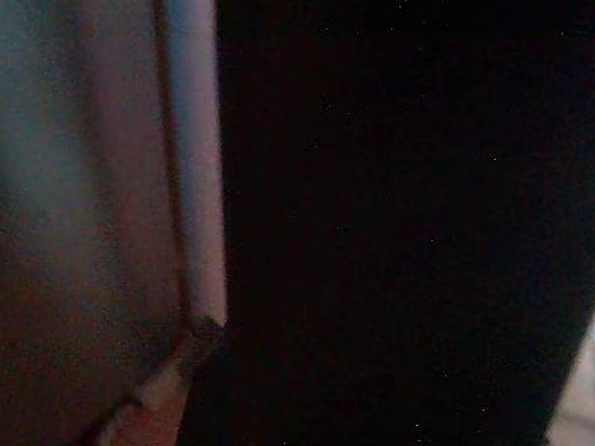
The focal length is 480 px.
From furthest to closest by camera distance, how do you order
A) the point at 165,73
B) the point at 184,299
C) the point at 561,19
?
the point at 184,299 > the point at 165,73 > the point at 561,19

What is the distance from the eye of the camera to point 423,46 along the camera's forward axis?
39mm

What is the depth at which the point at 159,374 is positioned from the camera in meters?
0.930

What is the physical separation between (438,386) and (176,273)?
87.8 centimetres

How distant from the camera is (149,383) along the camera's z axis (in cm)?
91.2

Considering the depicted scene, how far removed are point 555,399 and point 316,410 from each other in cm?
2.5

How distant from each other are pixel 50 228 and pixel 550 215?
2.293ft

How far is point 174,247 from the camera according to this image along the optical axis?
2.853 ft

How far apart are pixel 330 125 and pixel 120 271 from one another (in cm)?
79.3

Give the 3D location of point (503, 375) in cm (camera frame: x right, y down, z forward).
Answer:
(2.1, 1.6, 5.0)

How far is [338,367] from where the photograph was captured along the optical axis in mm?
51

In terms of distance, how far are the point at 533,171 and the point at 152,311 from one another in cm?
88.8

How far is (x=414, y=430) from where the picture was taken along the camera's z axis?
52mm

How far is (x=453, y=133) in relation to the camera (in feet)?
0.133

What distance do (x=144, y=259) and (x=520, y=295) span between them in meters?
0.818

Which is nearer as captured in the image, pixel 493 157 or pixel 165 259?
pixel 493 157

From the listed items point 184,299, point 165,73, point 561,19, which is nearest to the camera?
point 561,19

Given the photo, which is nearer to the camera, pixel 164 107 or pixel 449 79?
pixel 449 79

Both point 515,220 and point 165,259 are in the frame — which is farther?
point 165,259

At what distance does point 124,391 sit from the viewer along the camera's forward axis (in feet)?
2.826

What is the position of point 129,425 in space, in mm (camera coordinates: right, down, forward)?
(-316, 379, 872)

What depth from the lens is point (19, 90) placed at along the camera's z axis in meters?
0.558

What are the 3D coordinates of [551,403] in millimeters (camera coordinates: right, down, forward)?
(27, 19, 51)
